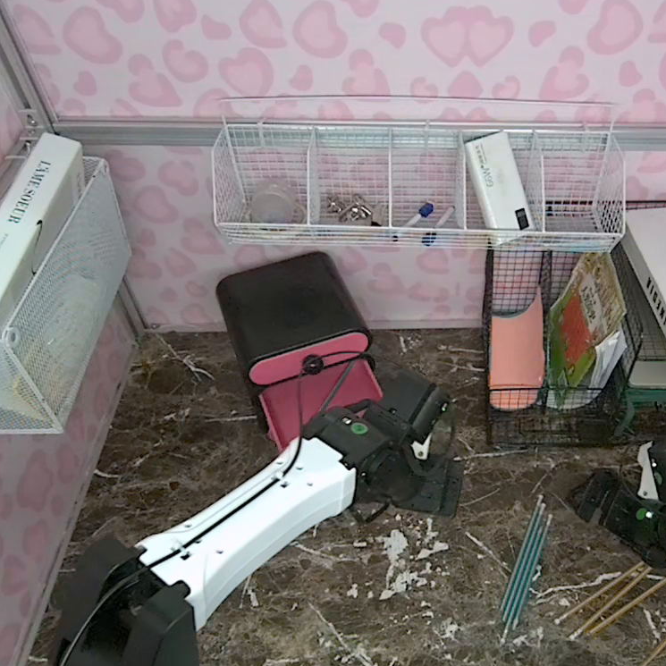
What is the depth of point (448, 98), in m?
0.955
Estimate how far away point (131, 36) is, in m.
0.883
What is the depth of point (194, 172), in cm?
103.5
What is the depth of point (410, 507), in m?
0.755
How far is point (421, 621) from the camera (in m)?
0.888
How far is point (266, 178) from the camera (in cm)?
99.7
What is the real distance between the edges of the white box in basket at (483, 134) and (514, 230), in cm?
13.6
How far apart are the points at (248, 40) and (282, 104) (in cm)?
9.4
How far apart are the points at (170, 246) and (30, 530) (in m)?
0.499
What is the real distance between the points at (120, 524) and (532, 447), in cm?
63.2
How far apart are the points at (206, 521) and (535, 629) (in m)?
0.540
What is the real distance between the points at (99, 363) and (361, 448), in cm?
76.8
